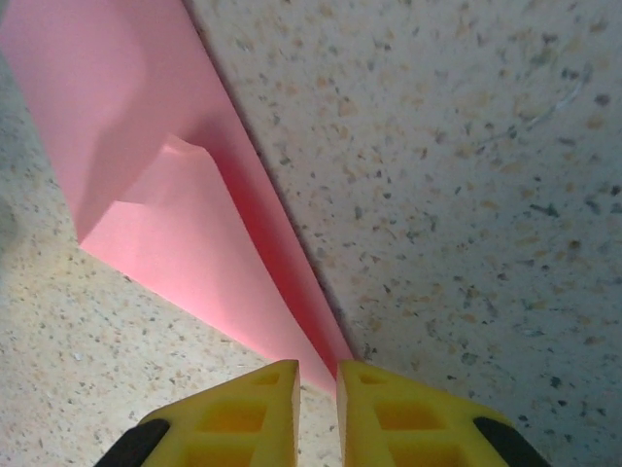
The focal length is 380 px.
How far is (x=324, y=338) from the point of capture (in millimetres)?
108

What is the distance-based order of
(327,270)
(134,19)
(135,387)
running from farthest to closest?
(135,387), (134,19), (327,270)

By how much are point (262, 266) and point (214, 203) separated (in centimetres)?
2.6

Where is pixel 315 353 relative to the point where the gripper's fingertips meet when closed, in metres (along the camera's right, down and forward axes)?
(-0.001, -0.001, 0.018)

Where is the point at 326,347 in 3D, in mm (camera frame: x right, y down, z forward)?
(4, 31, 108)

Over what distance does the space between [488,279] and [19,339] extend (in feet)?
0.768

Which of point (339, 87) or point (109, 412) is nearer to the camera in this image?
point (339, 87)

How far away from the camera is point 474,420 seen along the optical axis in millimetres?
62

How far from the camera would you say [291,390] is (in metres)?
0.074

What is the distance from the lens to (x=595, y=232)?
0.248 feet

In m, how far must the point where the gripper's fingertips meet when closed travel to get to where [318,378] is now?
0.019

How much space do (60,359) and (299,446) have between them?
0.447 feet

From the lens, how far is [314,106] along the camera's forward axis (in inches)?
3.99

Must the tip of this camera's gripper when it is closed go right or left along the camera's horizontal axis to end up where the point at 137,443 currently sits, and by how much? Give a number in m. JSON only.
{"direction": "left", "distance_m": 0.028}

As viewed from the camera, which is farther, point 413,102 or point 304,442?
point 304,442

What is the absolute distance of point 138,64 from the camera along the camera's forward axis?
0.131 meters

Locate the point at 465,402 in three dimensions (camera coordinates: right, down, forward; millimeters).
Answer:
(28, 30, 68)

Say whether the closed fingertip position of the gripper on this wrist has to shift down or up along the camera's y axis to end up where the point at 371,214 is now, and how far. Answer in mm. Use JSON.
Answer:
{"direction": "up", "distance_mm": 40}

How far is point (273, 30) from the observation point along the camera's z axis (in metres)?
0.104

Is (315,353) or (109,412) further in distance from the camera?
(109,412)

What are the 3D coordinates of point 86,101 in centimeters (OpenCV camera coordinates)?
(-8.9, -5.3, 14.8)

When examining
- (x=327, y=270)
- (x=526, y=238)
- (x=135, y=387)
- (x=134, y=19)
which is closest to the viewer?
(x=526, y=238)

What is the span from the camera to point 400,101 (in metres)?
0.090

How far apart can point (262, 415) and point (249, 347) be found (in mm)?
57

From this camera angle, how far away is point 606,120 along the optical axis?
0.237 feet

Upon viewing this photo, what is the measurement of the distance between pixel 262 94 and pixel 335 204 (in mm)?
38

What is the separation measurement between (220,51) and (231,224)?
5.2cm
